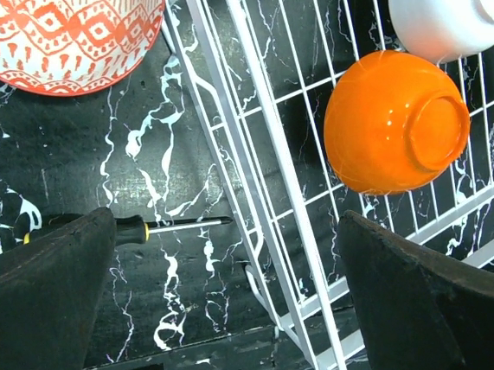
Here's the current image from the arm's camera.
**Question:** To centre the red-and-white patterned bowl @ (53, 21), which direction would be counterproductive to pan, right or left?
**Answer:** Right.

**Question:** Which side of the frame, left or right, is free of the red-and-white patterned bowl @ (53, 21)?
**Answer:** Right.

